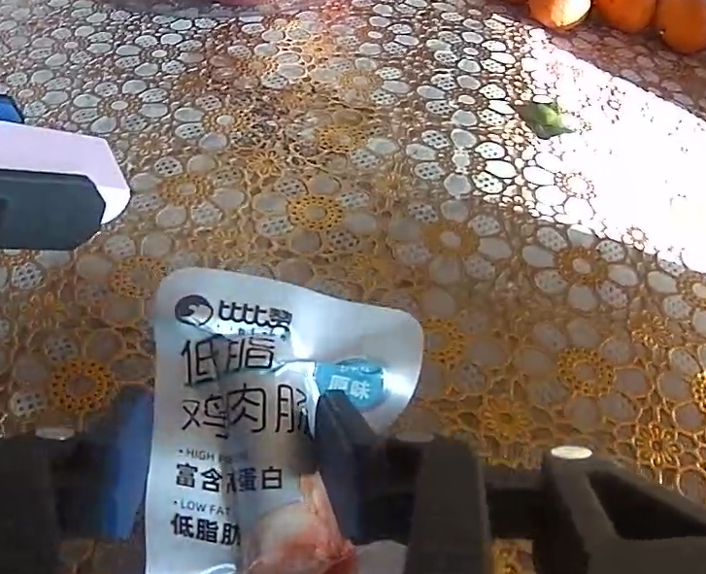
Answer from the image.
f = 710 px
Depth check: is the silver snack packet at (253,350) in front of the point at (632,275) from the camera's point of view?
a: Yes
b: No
a
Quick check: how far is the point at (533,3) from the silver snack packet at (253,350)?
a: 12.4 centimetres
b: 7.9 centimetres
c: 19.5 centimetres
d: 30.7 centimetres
d
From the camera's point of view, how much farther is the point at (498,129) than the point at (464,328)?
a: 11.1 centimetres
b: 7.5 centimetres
b
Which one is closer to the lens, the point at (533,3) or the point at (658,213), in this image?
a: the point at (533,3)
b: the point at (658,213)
b
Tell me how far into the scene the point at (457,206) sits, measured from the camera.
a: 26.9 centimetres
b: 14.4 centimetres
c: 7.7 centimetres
a
